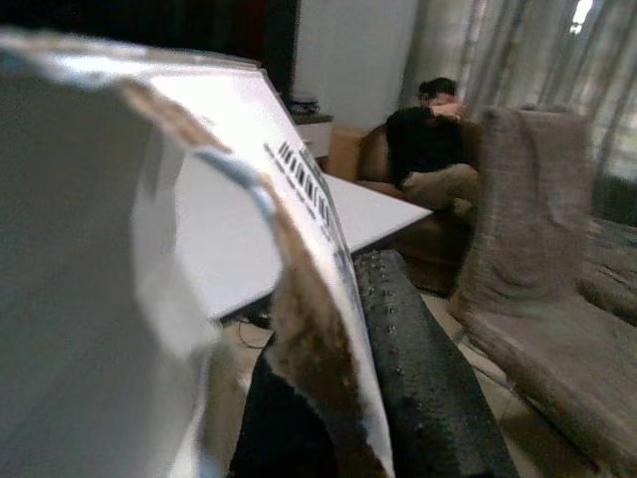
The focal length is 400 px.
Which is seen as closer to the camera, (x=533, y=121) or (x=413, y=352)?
(x=413, y=352)

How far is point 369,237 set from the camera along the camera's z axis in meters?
0.625

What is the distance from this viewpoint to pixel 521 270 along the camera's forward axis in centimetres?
100.1

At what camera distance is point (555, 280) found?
1051 mm

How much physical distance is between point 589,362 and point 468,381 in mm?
981

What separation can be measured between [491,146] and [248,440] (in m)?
0.961

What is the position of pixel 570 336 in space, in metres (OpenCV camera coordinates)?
(0.572, 0.230, 0.912)

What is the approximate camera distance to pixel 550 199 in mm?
1014

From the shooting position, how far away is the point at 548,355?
0.854 meters

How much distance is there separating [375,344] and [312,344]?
0.42 inches

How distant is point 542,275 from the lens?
1033mm

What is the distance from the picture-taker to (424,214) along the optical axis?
74.6 centimetres

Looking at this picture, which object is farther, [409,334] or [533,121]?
[533,121]

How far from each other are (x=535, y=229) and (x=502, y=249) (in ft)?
0.410

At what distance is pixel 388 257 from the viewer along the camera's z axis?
0.084 metres

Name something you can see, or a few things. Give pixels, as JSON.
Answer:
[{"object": "person", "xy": [431, 134]}]

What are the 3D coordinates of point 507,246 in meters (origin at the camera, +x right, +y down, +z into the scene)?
(0.454, 0.029, 0.970)
